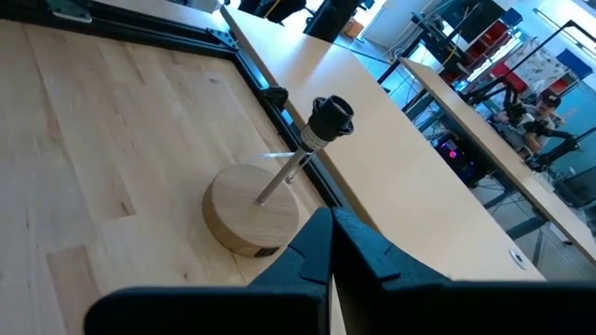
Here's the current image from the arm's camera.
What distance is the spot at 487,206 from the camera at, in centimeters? 294.7 centimeters.
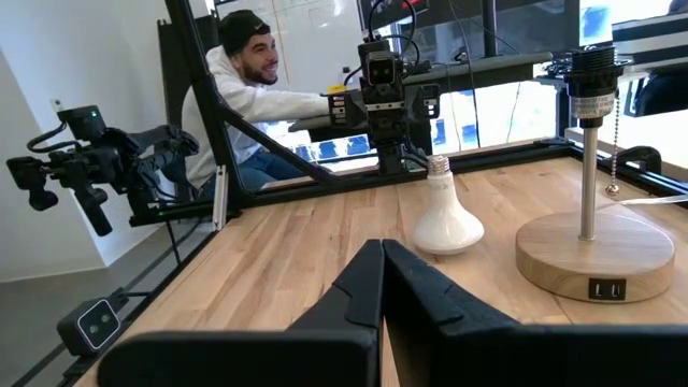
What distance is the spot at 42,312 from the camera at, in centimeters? 218.1 centimeters.
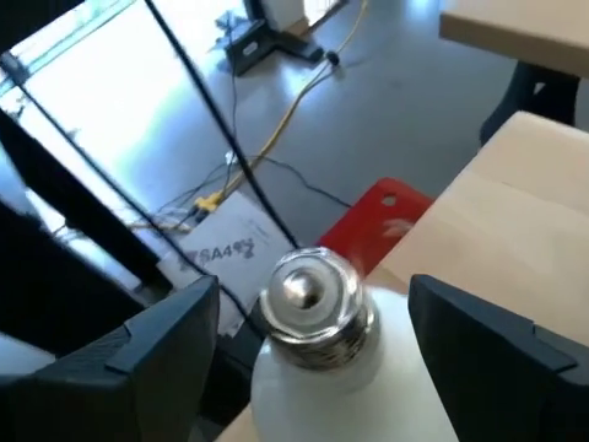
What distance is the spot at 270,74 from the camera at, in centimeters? 173.4 centimeters.
